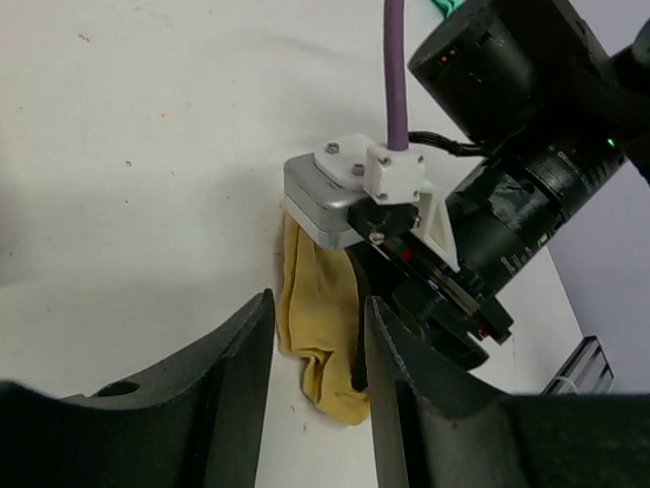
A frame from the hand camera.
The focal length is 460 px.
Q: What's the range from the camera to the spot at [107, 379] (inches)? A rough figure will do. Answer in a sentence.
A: The z-distance from the camera to the spot at [107, 379] is 8 inches.
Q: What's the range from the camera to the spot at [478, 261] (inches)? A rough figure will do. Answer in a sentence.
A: The z-distance from the camera to the spot at [478, 261] is 9 inches.
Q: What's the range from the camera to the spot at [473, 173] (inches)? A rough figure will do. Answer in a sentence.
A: The z-distance from the camera to the spot at [473, 173] is 10 inches.
